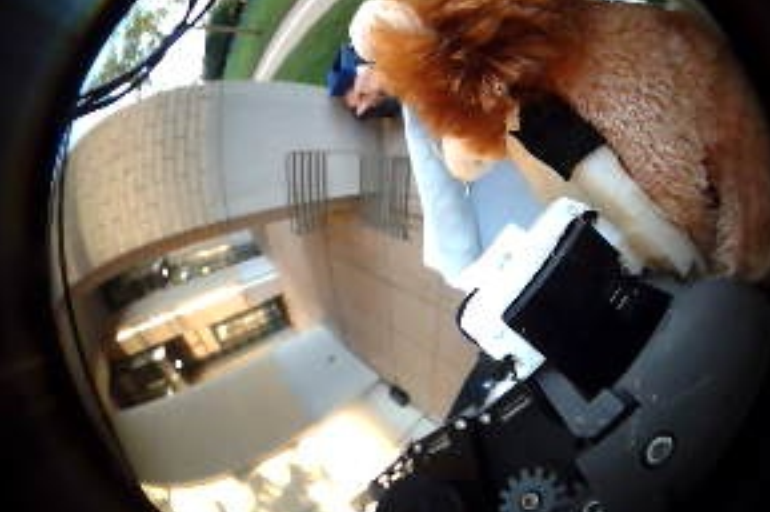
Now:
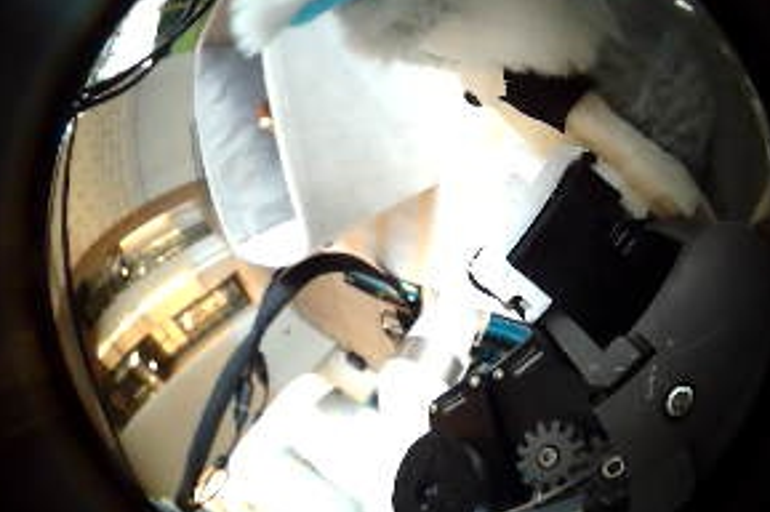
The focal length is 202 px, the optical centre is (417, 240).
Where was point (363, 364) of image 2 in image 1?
[406, 400]
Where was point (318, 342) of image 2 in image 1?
[362, 373]
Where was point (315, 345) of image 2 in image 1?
[359, 375]
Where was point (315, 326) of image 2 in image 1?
[361, 358]
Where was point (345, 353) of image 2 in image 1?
[388, 387]
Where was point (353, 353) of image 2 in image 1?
[396, 388]
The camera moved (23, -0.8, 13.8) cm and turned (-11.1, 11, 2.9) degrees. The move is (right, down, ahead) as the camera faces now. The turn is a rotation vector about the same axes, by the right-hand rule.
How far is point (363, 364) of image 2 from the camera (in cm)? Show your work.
In image 1: (406, 400)
Lens distortion: too large to triangulate
Depth by eye ≈ 267.8 cm
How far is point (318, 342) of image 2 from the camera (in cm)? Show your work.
In image 1: (362, 373)
Lens distortion: too large to triangulate
Depth by eye ≈ 295.2 cm
